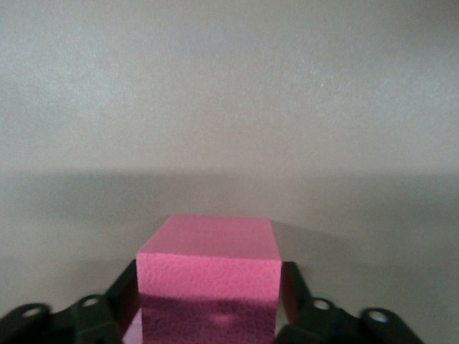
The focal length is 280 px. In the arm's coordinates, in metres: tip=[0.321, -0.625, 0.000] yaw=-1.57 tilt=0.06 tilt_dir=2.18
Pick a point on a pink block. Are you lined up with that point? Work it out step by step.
Pink block: at (209, 269)
Going straight down, the gripper lands at: (214, 280)
Gap right in the image ≈ 0.004 m
Gap up in the image ≈ 0.028 m
Image right, in the arm's axes = (cos(yaw), sin(yaw)) = (cos(-1.57), sin(-1.57)) = (0.001, -1.000)
Image up, in the arm's axes = (-sin(yaw), cos(yaw)) = (1.000, 0.001)
Move = gap right × image right + gap up × image up = 0.004 × (0.001, -1.000) + 0.028 × (1.000, 0.001) = (0.028, -0.004) m
Goal = tip + move = (0.321, -0.625) + (0.028, -0.004) = (0.349, -0.629) m
Length of the move = √(0.028² + (-0.004)²) = 0.028 m
Lined up (within 0.02 m)? 0.028 ≥ 0.02, so no
